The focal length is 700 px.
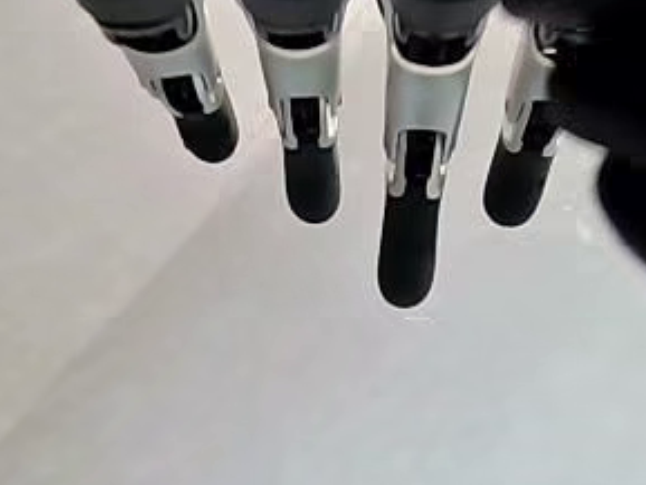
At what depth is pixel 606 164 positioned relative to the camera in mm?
80

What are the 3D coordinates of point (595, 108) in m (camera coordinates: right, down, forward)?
(0.025, -0.012, 0.064)

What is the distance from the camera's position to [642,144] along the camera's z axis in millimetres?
62

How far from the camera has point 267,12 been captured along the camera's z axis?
0.354 feet

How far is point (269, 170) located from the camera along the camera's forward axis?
1161 mm

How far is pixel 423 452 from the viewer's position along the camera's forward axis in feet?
2.172

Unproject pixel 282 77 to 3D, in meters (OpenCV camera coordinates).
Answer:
(-0.008, -0.032, 0.142)

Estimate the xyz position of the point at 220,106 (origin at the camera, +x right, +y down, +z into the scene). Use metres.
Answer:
(-0.021, -0.028, 0.151)

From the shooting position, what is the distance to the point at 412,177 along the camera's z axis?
0.530ft

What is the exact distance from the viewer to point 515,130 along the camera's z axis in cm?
14.2

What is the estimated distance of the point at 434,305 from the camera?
0.784 metres

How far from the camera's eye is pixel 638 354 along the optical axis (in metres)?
0.649
